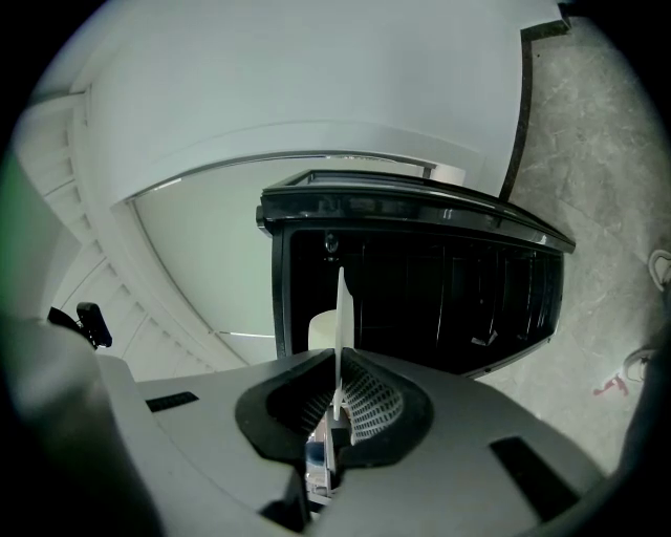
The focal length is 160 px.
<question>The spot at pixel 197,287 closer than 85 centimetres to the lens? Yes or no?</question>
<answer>No.</answer>
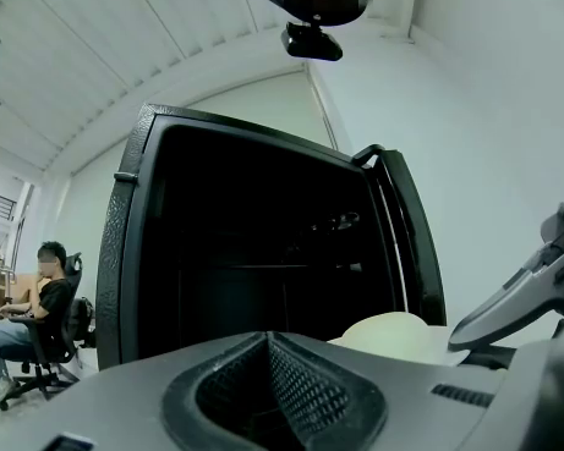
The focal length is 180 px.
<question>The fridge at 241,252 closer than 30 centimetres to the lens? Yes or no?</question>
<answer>No.</answer>
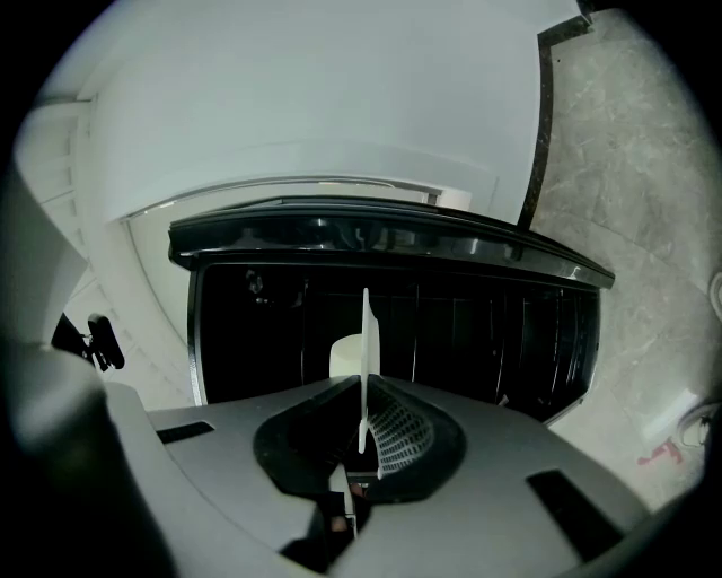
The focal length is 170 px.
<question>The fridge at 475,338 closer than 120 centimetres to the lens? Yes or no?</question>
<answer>Yes.</answer>
